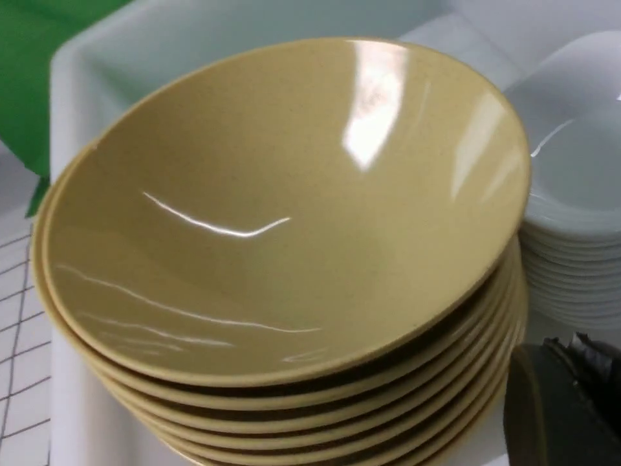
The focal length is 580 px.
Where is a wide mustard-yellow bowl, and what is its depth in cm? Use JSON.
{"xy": [284, 213], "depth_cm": 34.8}
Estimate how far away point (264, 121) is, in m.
0.345
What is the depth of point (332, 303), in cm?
30.5
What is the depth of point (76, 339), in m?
0.222
